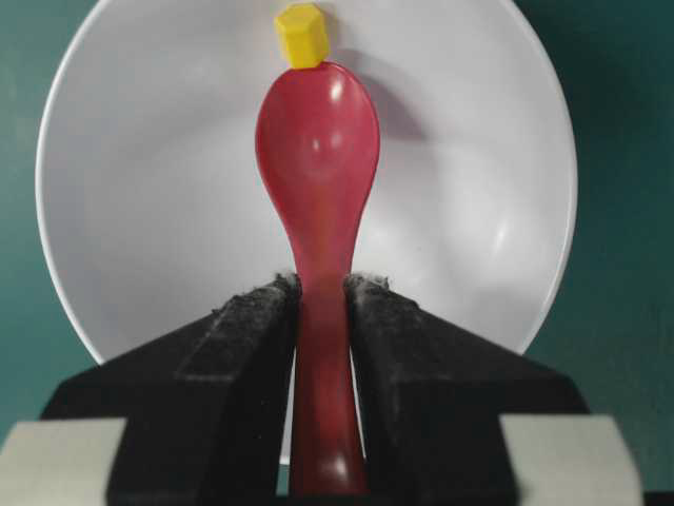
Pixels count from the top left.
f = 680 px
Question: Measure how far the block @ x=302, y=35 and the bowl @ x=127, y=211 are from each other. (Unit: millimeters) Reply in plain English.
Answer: I'd say 80 mm.

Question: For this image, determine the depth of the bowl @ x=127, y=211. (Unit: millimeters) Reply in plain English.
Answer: 221 mm, roughly.

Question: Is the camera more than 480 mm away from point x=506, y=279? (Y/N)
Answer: N

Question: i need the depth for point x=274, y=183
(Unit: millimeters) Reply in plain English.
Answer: Estimated at 185 mm.

